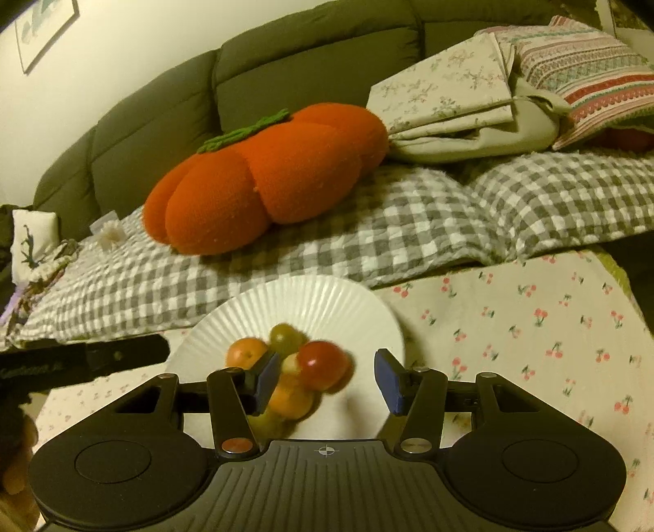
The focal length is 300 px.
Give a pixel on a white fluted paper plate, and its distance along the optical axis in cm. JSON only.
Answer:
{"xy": [327, 299], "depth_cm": 27.6}

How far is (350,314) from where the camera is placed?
0.835ft

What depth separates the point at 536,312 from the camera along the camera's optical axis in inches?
8.55

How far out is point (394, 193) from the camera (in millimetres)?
359

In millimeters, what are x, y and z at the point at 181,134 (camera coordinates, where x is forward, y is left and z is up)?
(741, 427, 434)

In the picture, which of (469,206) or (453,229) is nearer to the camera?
(453,229)

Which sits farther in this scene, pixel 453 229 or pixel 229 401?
pixel 453 229

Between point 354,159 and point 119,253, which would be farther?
point 119,253

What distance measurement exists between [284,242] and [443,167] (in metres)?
0.291

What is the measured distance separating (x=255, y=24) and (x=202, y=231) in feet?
2.918

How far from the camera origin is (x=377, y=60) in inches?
23.16

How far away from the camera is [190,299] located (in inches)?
13.66

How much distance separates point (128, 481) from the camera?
0.039 m

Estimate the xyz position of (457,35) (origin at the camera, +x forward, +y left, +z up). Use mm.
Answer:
(535, -330, 630)

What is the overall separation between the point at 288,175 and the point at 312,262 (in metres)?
0.094

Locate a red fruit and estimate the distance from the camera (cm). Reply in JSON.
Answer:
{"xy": [321, 364], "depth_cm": 20.9}

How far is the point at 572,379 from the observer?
163mm

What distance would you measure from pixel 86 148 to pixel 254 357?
1.220m

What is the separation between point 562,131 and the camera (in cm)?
30.6

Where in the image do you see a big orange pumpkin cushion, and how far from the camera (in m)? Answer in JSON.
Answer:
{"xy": [262, 180], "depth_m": 0.296}
